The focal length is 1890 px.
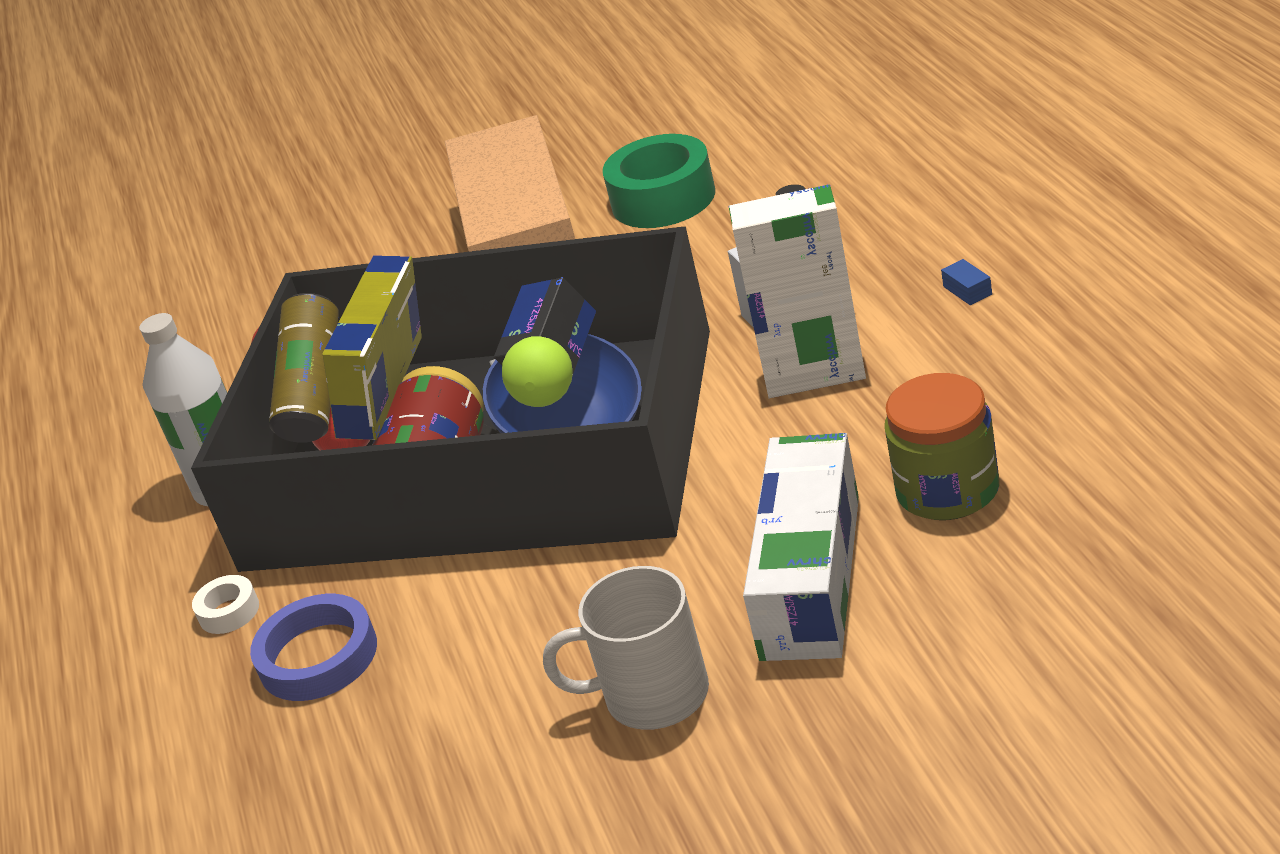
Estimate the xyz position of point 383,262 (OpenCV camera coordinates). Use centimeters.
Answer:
(-23.4, -15.0, 172.1)

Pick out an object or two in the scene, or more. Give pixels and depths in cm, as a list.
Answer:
- box [372,347]: 160.8 cm

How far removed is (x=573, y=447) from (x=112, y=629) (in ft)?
1.479

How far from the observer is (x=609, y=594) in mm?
1429

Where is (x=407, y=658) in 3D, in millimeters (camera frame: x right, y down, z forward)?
(-189, 189, 1537)

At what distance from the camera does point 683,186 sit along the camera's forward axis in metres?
1.973

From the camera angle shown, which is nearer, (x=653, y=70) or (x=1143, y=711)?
(x=1143, y=711)

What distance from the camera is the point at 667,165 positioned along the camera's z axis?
2.055 m

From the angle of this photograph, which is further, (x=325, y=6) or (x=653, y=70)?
(x=325, y=6)

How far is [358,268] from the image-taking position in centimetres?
181.6

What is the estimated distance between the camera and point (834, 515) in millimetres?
1456

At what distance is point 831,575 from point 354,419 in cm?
45.8

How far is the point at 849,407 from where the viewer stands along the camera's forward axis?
1677mm

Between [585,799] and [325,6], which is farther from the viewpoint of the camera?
[325,6]

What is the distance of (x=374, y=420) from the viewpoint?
162.4 centimetres

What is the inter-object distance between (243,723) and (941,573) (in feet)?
1.872

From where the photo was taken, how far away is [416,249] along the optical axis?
206.6 cm

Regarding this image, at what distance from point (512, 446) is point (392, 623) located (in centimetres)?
18.2
